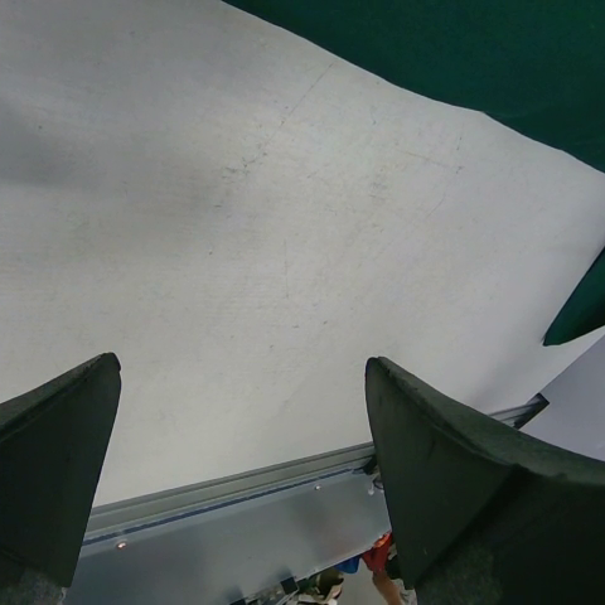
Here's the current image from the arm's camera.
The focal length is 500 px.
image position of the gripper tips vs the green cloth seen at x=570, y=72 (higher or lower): lower
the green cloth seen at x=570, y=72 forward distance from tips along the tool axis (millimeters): 128
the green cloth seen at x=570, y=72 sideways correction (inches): right 5.2
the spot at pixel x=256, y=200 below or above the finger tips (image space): above
